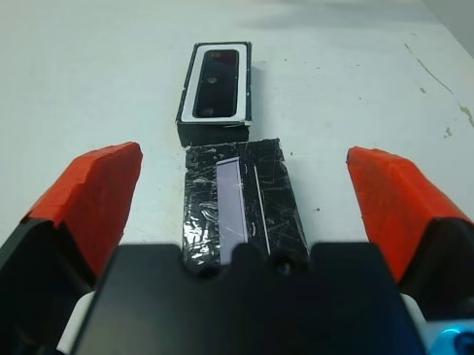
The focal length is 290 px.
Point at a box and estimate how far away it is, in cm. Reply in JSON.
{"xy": [217, 95], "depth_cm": 21.2}
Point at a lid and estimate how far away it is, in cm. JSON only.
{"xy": [237, 208], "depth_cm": 14.6}
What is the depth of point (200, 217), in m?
0.145
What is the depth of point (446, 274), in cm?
7.3
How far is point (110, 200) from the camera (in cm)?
9.7
